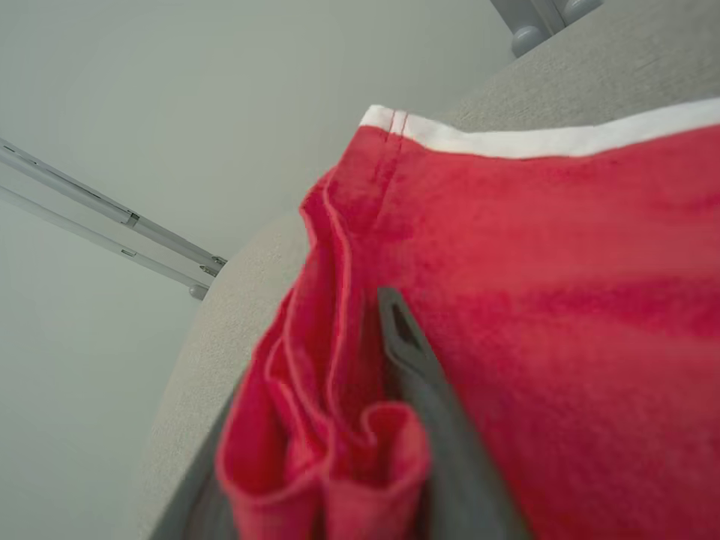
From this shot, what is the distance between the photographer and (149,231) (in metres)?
1.046

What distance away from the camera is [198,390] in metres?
0.396

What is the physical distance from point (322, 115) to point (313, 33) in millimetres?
142

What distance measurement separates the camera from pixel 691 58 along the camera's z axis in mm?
176

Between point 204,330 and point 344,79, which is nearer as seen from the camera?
point 204,330

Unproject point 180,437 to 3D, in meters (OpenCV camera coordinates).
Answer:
(-0.187, 0.176, 0.371)

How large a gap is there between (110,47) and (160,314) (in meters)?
0.709

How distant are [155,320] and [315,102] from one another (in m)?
0.778

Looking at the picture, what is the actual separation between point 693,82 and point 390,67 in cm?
47.8

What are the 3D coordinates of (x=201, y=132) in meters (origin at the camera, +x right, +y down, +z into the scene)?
(-0.329, -0.287, 0.739)

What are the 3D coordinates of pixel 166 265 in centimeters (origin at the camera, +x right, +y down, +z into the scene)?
(-57.9, -1.5, 106.0)

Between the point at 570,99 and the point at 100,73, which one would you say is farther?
the point at 100,73

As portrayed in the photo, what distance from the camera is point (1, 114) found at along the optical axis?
0.750 meters

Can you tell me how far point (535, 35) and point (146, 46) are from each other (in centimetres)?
60.9

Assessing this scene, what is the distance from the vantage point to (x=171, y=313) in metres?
1.071

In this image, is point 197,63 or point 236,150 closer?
point 197,63

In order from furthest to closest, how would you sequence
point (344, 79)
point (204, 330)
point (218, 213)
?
point (218, 213), point (344, 79), point (204, 330)

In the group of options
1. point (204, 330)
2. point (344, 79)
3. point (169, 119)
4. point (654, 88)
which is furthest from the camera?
point (169, 119)

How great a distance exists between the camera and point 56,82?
0.673 m

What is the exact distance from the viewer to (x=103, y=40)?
0.590 m

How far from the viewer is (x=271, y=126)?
2.306 ft

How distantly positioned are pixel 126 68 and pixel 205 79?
0.155m

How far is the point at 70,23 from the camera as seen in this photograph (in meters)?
0.571
